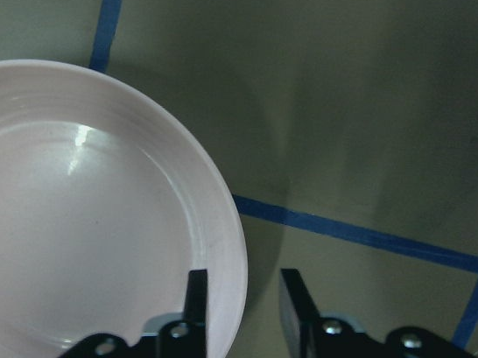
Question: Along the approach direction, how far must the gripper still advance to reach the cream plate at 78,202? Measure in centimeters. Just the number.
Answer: 6.7

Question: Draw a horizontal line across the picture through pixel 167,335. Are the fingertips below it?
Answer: no

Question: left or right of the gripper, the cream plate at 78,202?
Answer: left

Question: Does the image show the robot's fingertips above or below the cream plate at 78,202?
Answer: below

